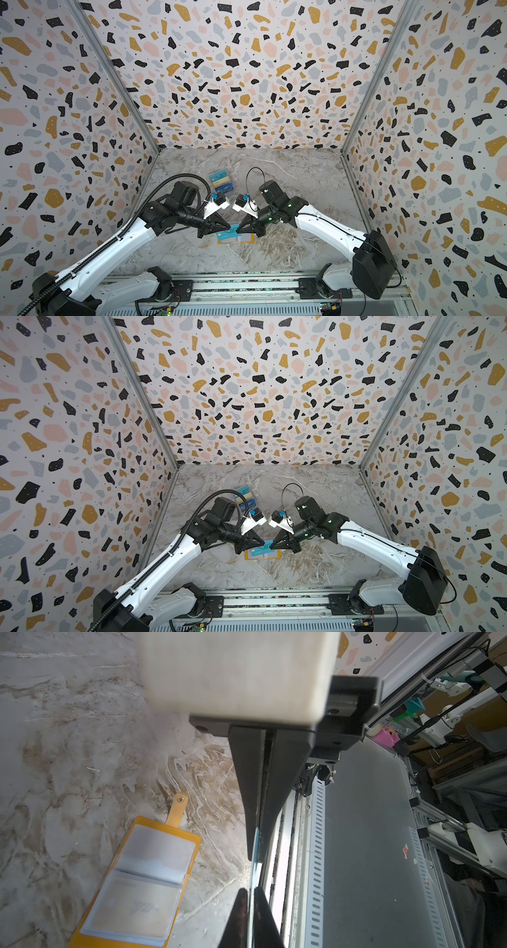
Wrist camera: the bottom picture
1. What is the distance between the camera and the pale VIP card at (137, 905) (centimeters)? Number only.
23.3
2. What is the distance between the camera and the spot at (109, 696) (centimeters)? Number only.
34.5
3. For this image, is the camera closer to the spot at (385, 865) or not, when compared with the spot at (105, 837)? Yes or no?
no
4. Which is at a greater distance from the camera, the spot at (437, 911) or the spot at (356, 923)?
spot at (437, 911)
5. Estimate, in the real 3D scene, the distance from the spot at (105, 837) to the pale VIP card at (137, 905). (in centimeters) Number only.
10.2
6. Between the spot at (109, 696) and the spot at (356, 923), what's the distance (centimeters)? Number only.
64.3
7. Which is nearer to us in this shot, the spot at (448, 932) or the spot at (166, 886)?
spot at (166, 886)
